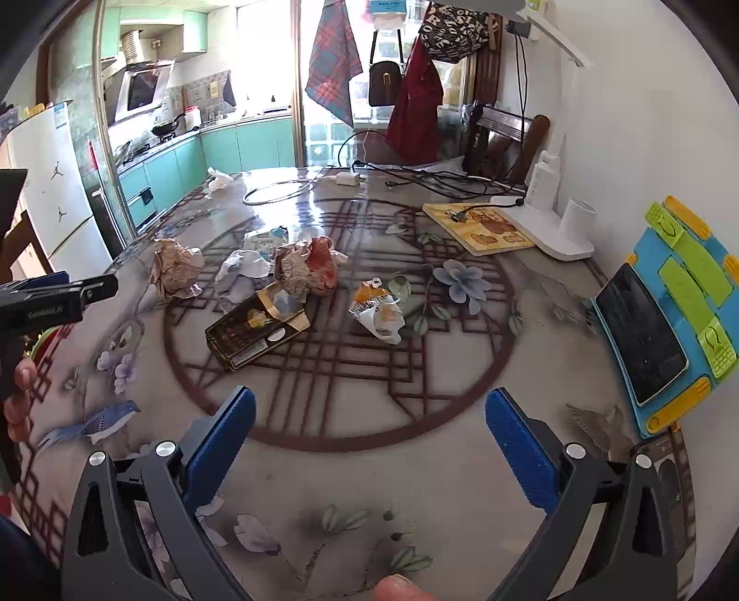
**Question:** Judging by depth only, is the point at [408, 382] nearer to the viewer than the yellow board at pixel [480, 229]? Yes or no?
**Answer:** yes

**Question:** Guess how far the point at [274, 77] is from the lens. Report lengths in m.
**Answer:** 2.053

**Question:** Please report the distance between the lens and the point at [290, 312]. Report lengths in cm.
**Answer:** 26.0

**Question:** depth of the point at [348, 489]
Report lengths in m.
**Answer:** 0.165

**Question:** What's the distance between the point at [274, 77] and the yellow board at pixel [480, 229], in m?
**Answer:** 3.036

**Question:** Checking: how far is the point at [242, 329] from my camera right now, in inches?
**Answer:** 9.7

